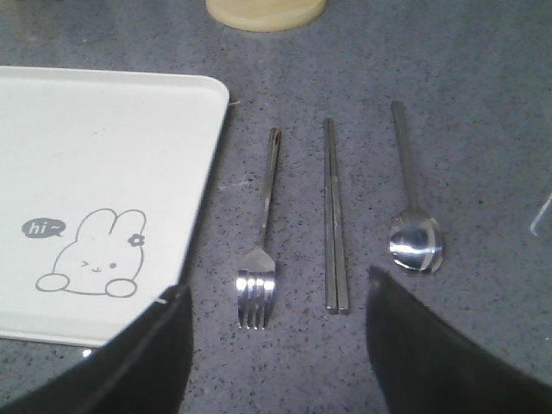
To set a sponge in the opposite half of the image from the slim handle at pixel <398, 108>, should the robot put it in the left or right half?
left
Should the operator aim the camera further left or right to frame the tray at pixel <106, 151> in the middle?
left
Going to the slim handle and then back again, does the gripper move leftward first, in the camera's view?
no
